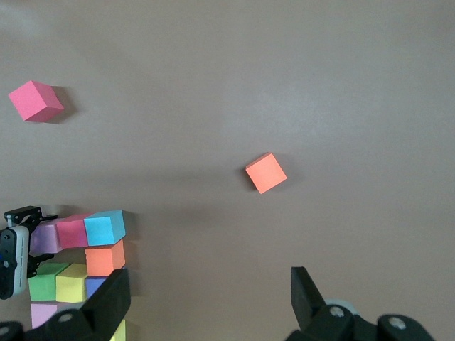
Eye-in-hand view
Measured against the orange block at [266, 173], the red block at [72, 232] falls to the left in the image.
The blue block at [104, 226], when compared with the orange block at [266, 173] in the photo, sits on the left.
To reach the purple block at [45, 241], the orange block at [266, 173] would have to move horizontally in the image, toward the left.
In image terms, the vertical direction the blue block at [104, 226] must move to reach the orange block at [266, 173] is up.
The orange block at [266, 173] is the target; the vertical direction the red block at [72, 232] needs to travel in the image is up.
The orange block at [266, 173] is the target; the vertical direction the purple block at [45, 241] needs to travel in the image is up.
